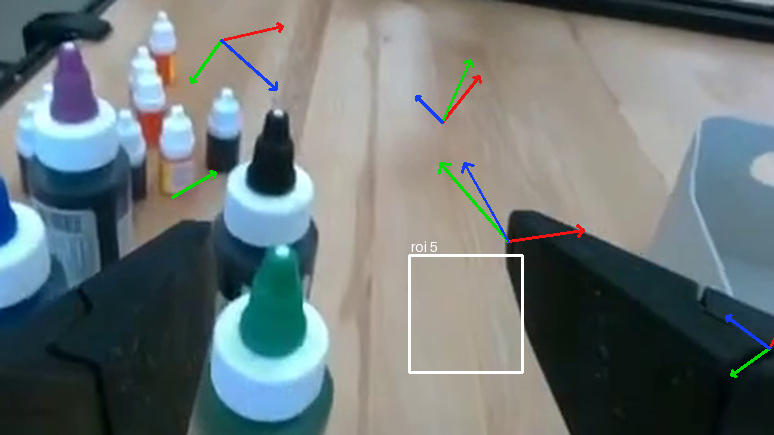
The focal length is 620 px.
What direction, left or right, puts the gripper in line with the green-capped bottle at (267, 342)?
left
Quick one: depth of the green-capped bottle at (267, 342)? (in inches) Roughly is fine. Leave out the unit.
5
